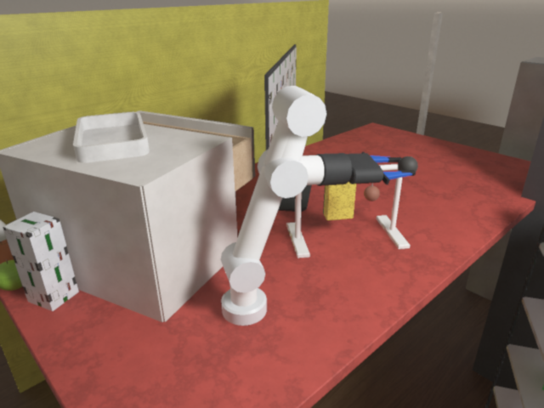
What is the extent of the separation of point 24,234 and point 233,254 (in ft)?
1.312

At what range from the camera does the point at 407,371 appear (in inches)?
67.03

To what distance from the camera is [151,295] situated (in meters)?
0.845

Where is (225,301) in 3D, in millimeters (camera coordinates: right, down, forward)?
(-94, 197, 869)

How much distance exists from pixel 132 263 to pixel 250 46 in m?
1.291

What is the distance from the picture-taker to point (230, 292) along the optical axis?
2.818 ft

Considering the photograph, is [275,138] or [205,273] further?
[205,273]

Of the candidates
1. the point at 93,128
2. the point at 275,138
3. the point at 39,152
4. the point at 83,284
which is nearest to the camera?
the point at 275,138

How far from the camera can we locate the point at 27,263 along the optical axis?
0.859 m

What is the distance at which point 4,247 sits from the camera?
993mm

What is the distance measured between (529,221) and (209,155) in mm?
1066

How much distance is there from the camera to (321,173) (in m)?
0.772

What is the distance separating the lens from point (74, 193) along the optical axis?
2.696 feet

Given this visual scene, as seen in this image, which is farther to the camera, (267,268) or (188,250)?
(267,268)

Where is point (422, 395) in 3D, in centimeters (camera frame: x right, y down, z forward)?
(56.0, 71.5, 160.4)

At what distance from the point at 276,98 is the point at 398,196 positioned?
51.1 centimetres

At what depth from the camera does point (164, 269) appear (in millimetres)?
831
